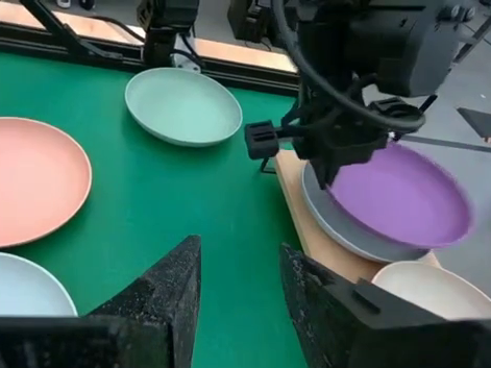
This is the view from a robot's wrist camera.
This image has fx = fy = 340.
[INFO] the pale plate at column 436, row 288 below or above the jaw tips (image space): Below.
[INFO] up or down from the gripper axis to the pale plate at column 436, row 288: Down.
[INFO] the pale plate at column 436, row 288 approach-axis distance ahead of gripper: 0.206 m.
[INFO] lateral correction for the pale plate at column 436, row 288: Right.
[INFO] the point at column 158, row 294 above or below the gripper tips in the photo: Below.
